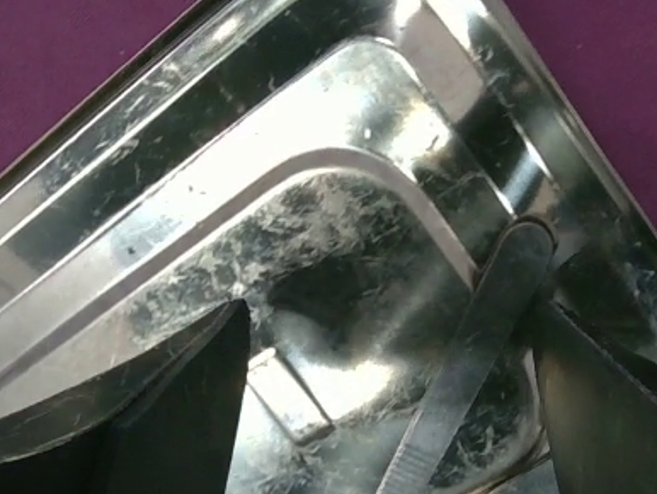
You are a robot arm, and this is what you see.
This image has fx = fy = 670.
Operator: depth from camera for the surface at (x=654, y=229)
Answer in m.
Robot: approximately 0.131 metres
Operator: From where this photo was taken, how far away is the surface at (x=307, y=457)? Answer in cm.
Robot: approximately 17.0 centimetres
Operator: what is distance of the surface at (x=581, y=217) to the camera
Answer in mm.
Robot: approximately 134 millimetres
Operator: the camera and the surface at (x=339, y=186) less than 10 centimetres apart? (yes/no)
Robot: no
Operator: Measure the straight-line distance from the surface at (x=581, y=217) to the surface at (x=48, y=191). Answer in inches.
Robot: approximately 4.9 inches
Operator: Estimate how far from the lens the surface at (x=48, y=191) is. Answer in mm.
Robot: approximately 169 millimetres
